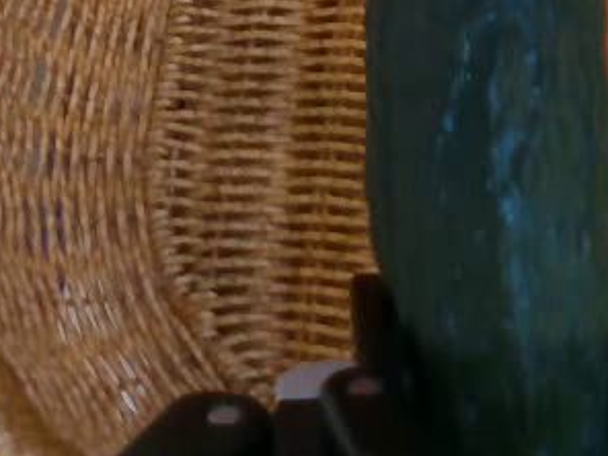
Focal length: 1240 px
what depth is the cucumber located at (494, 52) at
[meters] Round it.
0.15 m.

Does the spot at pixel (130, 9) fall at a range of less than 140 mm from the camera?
No.

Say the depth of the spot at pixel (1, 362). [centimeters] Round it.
29 cm.

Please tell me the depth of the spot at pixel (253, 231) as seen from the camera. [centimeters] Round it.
33 cm.

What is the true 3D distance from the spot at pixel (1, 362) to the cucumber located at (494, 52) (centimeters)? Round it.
18 cm.

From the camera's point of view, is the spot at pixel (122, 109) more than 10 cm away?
Yes.

